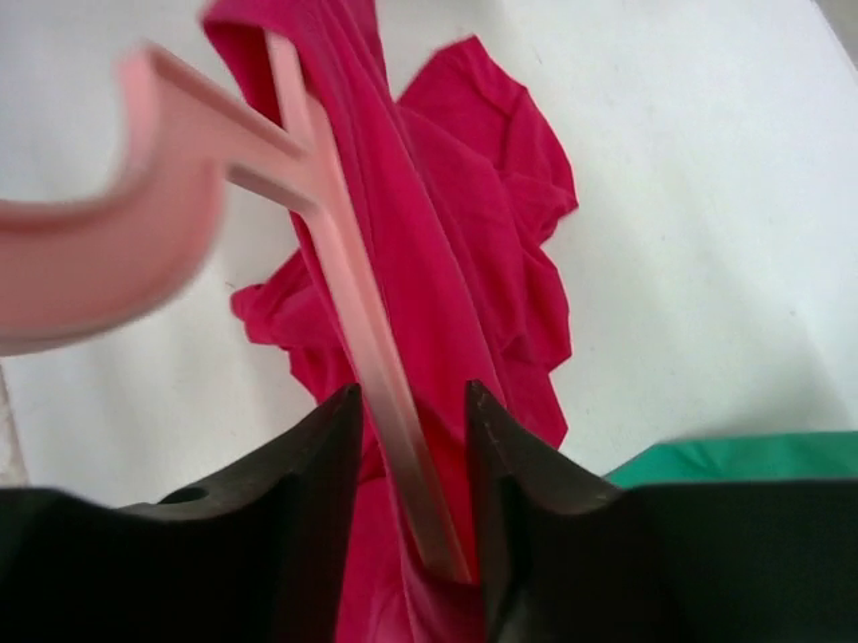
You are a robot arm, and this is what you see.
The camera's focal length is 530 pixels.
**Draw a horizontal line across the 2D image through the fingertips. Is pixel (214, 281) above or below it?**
above

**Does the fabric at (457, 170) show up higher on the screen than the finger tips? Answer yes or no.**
yes

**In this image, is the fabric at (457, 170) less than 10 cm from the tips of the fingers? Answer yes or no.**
no

